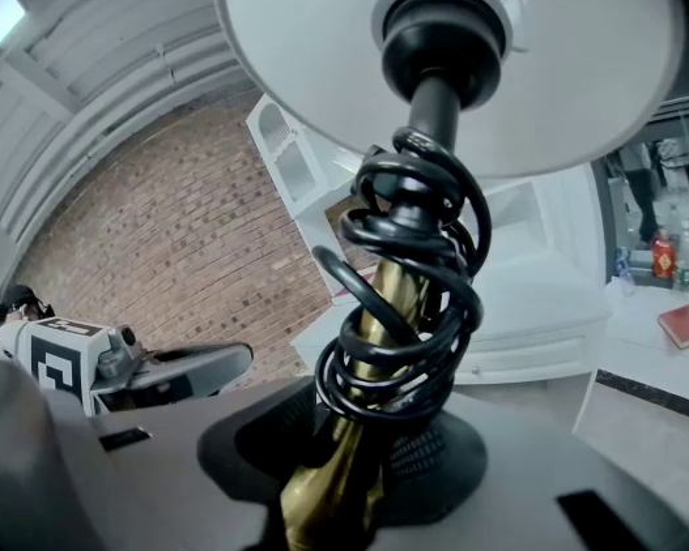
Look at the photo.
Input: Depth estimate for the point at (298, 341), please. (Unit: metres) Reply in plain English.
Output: The point at (298, 341) has a depth from the camera of 0.801 metres.
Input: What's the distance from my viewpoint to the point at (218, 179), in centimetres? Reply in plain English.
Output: The range from the camera to the point at (218, 179) is 107.8 centimetres.
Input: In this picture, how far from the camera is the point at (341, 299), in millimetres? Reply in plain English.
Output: Measured from the camera, the point at (341, 299) is 976 millimetres away.
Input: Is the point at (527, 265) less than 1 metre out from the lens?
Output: yes
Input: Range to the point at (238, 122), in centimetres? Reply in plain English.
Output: The point at (238, 122) appears at a camera distance of 107.6 centimetres.
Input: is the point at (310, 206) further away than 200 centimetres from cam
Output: no
